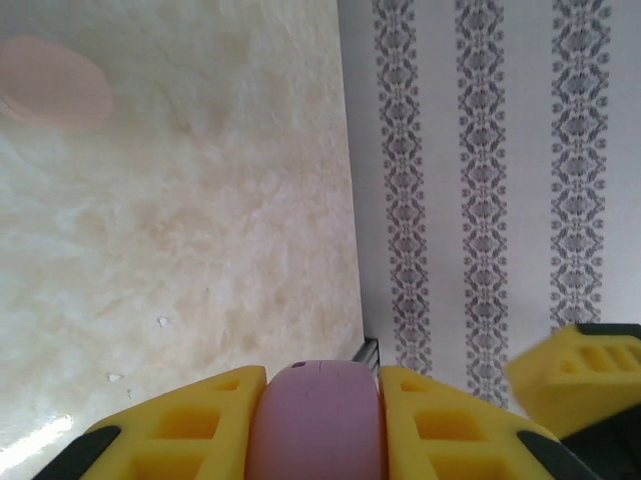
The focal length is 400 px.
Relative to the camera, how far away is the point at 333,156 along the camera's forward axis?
0.60 m

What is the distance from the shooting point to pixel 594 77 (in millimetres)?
563

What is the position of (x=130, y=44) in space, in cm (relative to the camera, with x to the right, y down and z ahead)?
(-12.7, -13.8, 27.1)

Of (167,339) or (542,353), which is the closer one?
(542,353)

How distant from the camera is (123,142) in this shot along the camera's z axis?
0.869 ft

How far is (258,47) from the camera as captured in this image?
16.41 inches

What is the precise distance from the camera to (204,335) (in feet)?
1.10

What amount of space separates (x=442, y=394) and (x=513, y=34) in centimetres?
68.3

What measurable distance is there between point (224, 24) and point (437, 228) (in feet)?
1.59

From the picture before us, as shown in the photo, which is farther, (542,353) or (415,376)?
(542,353)

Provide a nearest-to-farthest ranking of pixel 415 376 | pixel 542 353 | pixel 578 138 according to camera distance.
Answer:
pixel 415 376, pixel 542 353, pixel 578 138

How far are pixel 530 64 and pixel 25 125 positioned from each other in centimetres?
65.2

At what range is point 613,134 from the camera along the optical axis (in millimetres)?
567

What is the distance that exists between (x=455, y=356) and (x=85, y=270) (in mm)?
665

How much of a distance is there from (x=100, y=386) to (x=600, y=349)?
0.27 m

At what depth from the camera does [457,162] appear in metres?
0.66

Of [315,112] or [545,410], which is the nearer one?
[545,410]

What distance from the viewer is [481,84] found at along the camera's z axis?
0.63 m

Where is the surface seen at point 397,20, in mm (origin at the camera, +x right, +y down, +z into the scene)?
(140, -376, 658)

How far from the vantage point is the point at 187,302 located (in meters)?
0.32

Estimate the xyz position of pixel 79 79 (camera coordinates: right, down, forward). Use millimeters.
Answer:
(-135, -94, 224)

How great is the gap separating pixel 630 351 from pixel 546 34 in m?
0.60

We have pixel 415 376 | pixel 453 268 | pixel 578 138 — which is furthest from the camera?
pixel 453 268
